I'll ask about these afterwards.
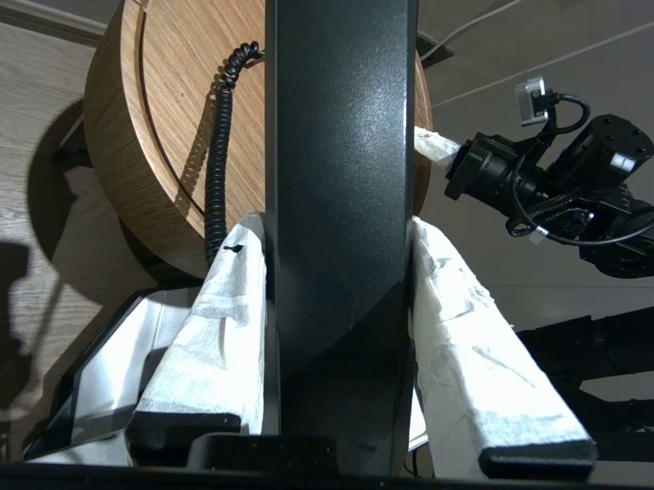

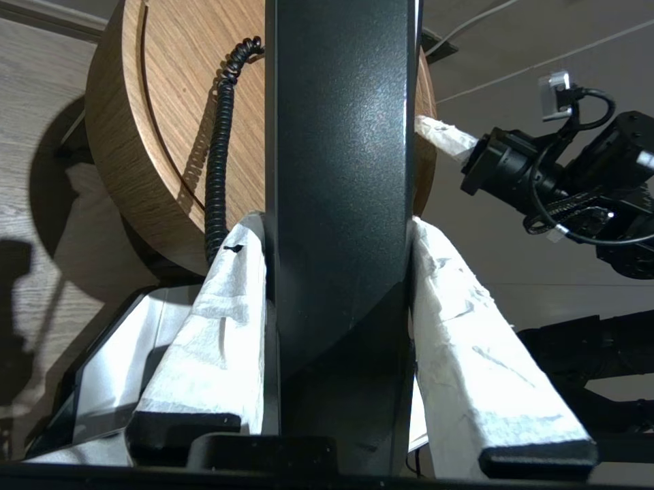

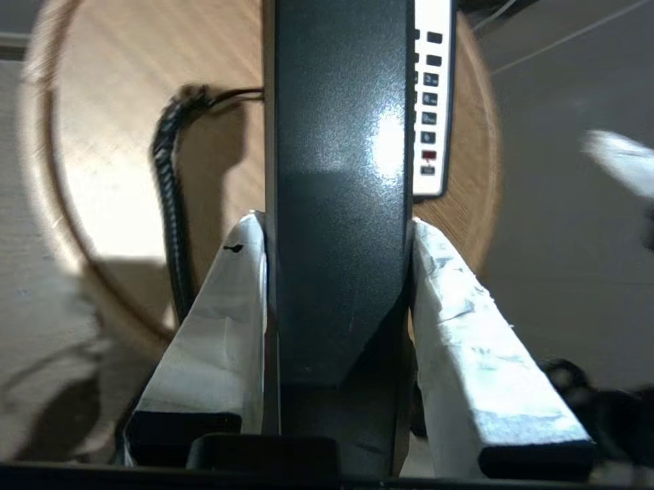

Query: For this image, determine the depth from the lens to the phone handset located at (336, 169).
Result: 0.093 meters or so.
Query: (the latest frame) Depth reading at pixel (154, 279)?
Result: Close to 0.315 meters.
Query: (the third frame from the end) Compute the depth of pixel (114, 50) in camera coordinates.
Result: I'd estimate 0.364 meters.
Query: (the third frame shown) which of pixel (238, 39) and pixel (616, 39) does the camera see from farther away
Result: Looks like pixel (616, 39).
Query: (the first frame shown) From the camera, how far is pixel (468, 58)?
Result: Somewhere near 1.047 meters.
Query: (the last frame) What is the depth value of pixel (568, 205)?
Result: Roughly 0.941 meters from the viewpoint.
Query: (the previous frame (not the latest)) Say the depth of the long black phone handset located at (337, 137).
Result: Roughly 0.089 meters.
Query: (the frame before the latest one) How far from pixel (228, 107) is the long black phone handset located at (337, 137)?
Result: I'd say 0.337 meters.
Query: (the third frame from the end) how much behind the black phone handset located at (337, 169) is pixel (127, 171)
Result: By about 0.301 meters.
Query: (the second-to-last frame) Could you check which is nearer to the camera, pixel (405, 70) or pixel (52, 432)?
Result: Pixel (405, 70), by the look of it.
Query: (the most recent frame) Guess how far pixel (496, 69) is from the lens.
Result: It's about 1.078 meters away.
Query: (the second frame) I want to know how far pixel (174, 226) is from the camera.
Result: Somewhere near 0.401 meters.
